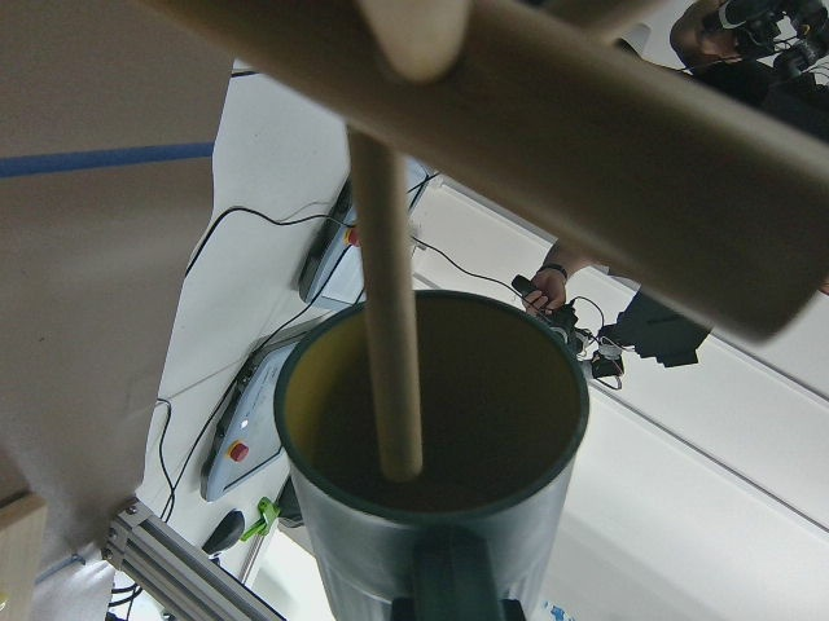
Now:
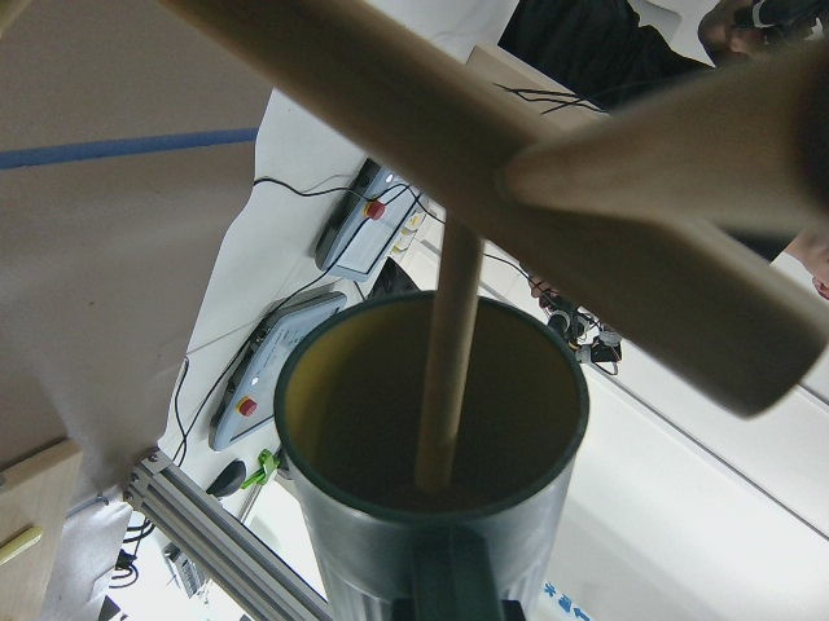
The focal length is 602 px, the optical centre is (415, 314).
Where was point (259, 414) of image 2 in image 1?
[253, 458]
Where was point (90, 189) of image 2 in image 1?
[25, 209]
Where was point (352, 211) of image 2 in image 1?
[333, 239]
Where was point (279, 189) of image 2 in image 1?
[253, 219]
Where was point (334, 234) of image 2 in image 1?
[316, 264]
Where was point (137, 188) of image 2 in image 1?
[82, 208]
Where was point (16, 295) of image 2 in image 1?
out of view
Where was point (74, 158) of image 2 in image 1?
[3, 174]
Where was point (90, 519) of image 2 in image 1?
[66, 582]
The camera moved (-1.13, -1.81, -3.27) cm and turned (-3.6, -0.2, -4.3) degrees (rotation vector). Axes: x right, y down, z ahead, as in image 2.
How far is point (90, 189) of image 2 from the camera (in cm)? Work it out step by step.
Same point in image 1: (25, 209)
Lens distortion: small
Corrected for the turn = (25, 209) rotated by (3.6, 0.2, 4.3) degrees = (33, 140)
Disparity in x = 33 - 90 = -57 px
Pixels from centre = 33 - 415 = -382 px
Depth = (focal length * move right - pixels from centre * move ahead) / disparity = (602 * (-1.13) - (-382) * (-3.27)) / (-57) = (-680.26 - 1249.14) / (-57) = -1929.4 / (-57) = 33.8 cm
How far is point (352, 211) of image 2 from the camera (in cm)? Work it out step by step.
Same point in image 1: (333, 239)
Lens distortion: small
Corrected for the turn = (333, 239) rotated by (3.6, 0.2, 4.3) degrees = (342, 194)
Disparity in y = 194 - 211 = -17 px
Pixels from centre = 194 - 314 = -120 px
Depth = (focal length * move down - pixels from centre * move ahead) / disparity = (602 * (-1.81) - (-120) * (-3.27)) / (-17) = (-1089.62 - 392.4) / (-17) = -1482.02 / (-17) = 87.2 cm
